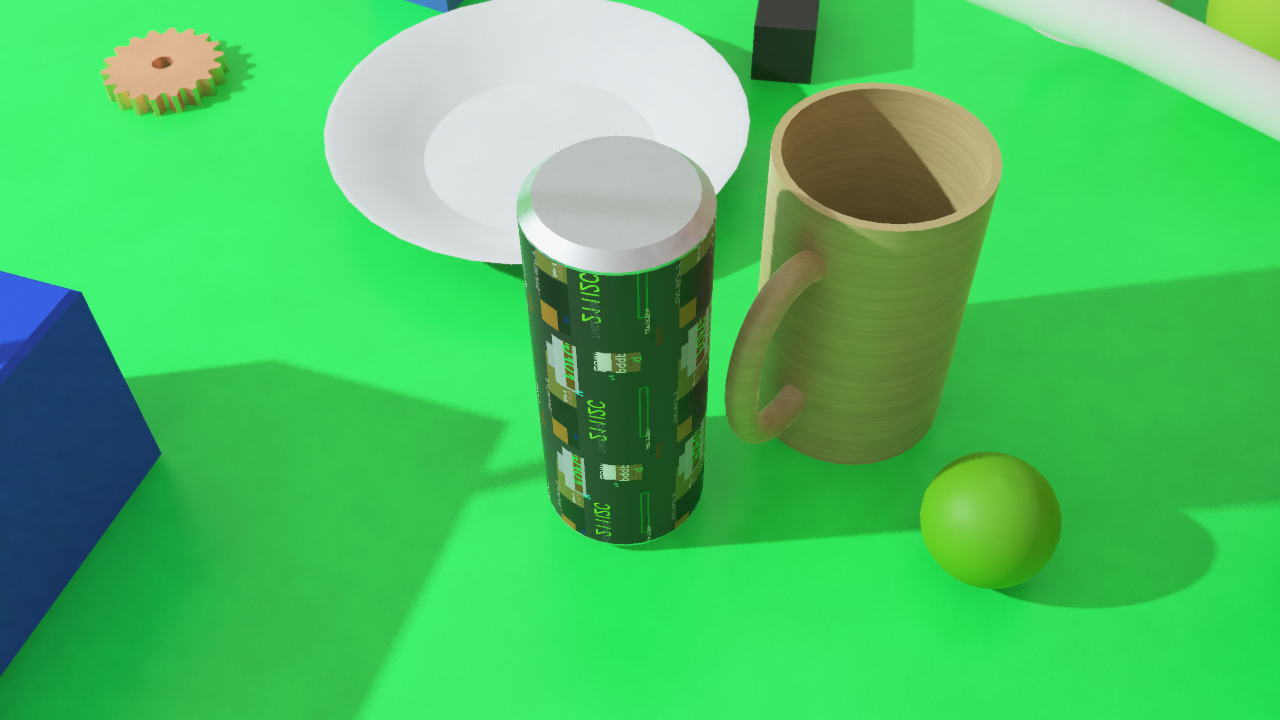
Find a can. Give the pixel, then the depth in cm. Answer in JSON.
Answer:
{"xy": [620, 331], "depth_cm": 33.2}

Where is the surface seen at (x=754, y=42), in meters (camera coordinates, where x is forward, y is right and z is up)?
(0.564, 0.051, 0.142)

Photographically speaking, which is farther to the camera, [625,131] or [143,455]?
[625,131]

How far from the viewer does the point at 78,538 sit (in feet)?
1.330

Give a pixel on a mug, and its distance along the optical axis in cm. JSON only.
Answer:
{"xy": [862, 276], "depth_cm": 36.8}

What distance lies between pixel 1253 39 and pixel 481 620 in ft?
1.320

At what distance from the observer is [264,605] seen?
402 mm

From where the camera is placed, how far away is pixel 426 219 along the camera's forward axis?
19.77 inches

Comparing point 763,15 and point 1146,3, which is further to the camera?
point 763,15

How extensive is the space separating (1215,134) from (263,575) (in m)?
0.435

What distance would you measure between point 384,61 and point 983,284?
0.275m

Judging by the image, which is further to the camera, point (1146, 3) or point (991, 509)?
point (991, 509)

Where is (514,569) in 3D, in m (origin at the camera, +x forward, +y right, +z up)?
(0.410, -0.041, -0.068)

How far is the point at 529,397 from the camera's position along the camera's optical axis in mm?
457

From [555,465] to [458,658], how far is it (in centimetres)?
6.6

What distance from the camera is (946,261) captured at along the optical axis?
1.205 feet

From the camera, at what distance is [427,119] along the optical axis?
55.3cm

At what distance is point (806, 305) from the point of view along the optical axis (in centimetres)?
38.7

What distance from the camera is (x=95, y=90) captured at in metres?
0.579
